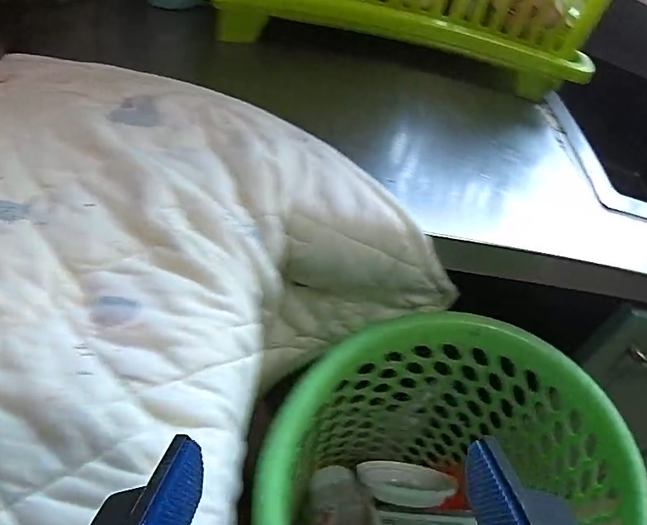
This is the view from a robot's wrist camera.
Based on this photo, what's the distance between the spot at pixel (526, 340) and the spot at pixel (565, 371) (cm)?
3.9 cm
From where this photo was taken, how far away is the spot at pixel (340, 462) (cm)?
44.2 cm
Given the spot at pixel (281, 441) and the spot at pixel (526, 340), return the one closer to the camera.
the spot at pixel (281, 441)
Is the spot at pixel (616, 135) farther from the camera than the spot at pixel (507, 33), or is it the other way around?
the spot at pixel (616, 135)
Next: the spot at pixel (7, 166) or the spot at pixel (565, 371), which is closer to the camera?
the spot at pixel (7, 166)
Say how far the spot at pixel (7, 166) is from the spot at pixel (507, 33). Report lengths in cm.
42.7 cm
how far between the spot at pixel (616, 135) and the spot at pixel (281, 441)
Report lengths in cm.
78.5 cm
